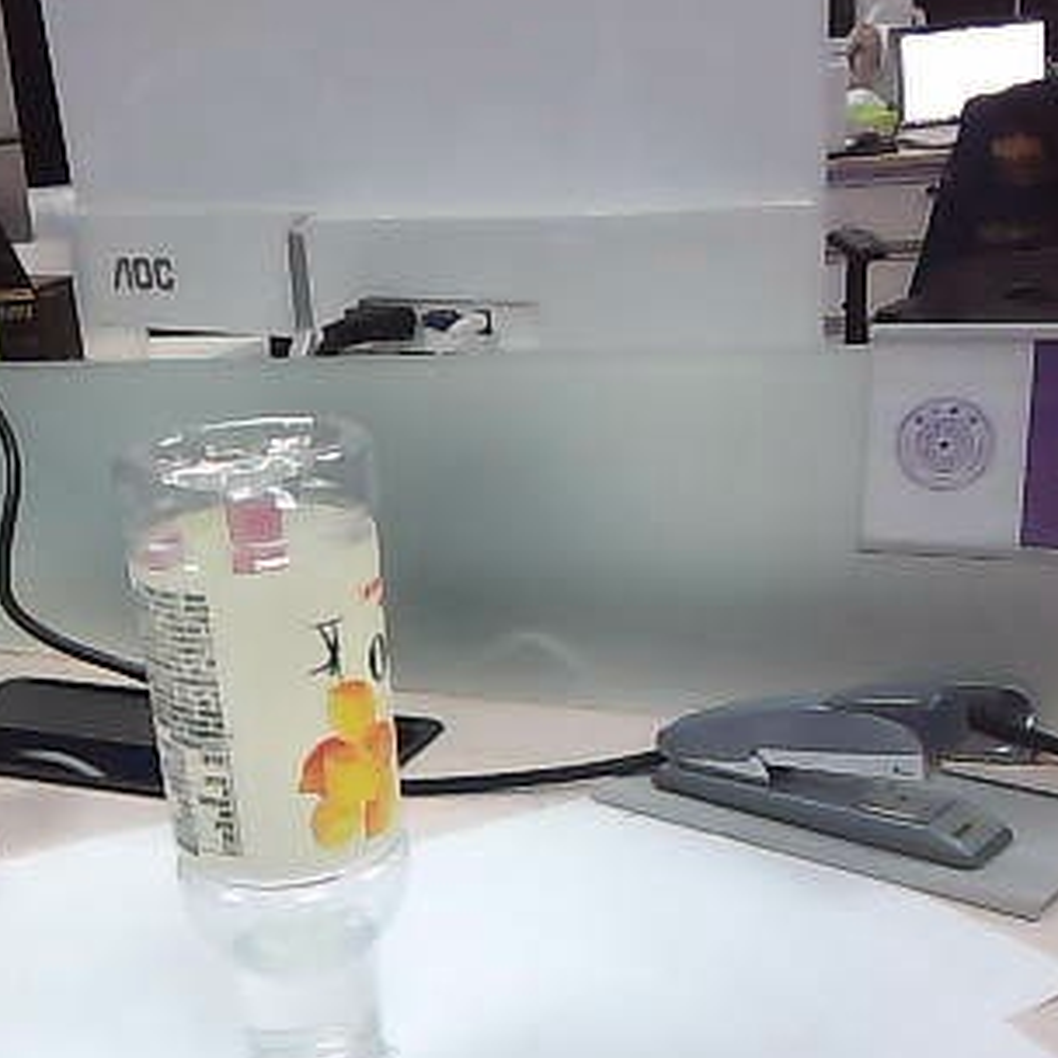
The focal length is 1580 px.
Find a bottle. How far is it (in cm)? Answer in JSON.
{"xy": [276, 756], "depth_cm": 39.4}
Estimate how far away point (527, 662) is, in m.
0.759
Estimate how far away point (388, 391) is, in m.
0.735
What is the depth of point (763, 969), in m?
0.521
